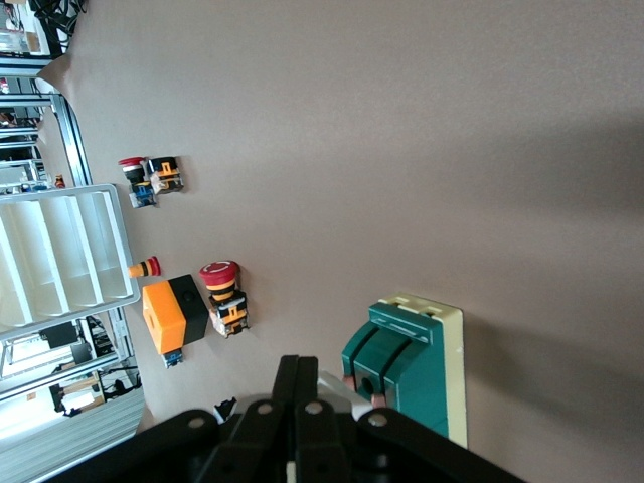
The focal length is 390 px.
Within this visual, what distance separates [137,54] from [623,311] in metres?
0.59

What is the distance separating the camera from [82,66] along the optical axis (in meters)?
0.85

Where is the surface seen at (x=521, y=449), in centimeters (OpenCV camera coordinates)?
(9.3, 9.8, 18.3)

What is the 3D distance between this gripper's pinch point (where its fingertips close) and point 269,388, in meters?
0.28

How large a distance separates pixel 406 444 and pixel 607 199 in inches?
4.20

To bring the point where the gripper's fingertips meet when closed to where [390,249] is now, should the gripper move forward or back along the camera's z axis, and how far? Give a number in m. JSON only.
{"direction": "forward", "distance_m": 0.058}

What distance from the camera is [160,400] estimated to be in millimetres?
1058

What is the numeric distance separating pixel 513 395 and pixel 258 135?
249mm

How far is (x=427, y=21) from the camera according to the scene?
0.17 meters

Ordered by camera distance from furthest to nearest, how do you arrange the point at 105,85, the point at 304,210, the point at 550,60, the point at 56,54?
the point at 56,54, the point at 105,85, the point at 304,210, the point at 550,60

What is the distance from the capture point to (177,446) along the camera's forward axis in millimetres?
99

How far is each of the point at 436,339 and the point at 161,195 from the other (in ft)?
1.68

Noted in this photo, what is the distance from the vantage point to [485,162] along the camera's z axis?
0.17 meters

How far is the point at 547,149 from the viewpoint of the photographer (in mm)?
144

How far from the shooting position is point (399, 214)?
0.21m

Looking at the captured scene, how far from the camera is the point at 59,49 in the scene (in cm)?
103.8

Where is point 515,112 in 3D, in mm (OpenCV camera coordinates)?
(74, -51, 150)

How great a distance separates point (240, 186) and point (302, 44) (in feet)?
0.49

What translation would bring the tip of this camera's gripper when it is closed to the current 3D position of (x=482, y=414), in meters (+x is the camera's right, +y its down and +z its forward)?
(0.091, 0.027, 0.033)

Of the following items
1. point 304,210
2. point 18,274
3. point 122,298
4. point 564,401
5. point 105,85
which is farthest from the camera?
point 122,298

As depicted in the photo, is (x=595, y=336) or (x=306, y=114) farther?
(x=306, y=114)

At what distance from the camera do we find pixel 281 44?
0.26m

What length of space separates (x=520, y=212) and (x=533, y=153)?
2.4cm

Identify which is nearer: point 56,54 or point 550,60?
point 550,60

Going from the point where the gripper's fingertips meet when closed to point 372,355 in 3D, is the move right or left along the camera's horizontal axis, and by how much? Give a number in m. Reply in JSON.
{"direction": "right", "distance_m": 0.034}

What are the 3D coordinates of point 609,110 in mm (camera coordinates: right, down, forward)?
(93, -44, 126)

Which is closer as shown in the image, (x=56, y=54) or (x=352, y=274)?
(x=352, y=274)
